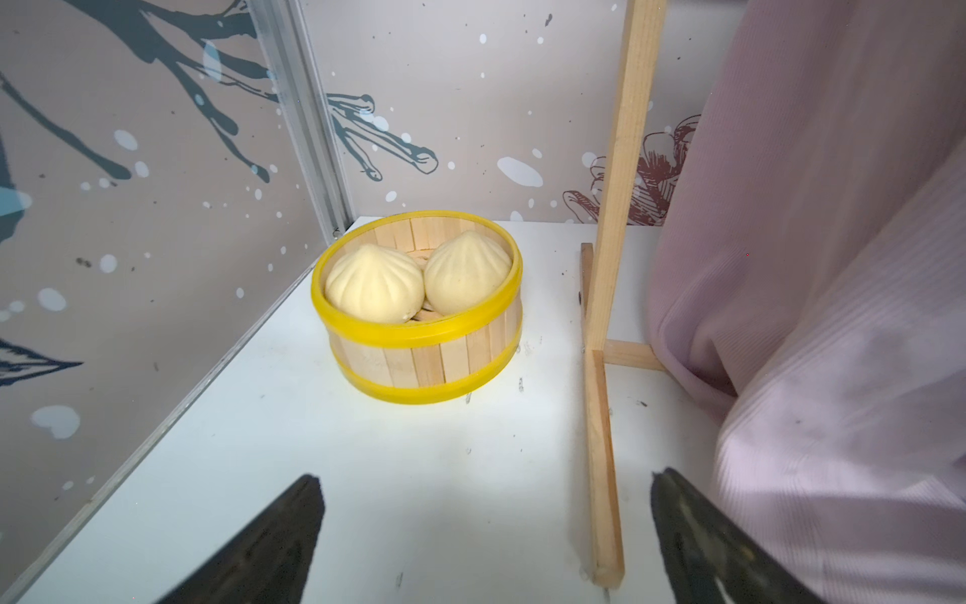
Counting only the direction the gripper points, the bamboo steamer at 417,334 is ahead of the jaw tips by 114 mm.
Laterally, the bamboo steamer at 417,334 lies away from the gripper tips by 39 mm left.
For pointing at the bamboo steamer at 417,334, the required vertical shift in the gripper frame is down.
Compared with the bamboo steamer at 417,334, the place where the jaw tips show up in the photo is lower.
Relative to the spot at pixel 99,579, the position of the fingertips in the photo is higher.
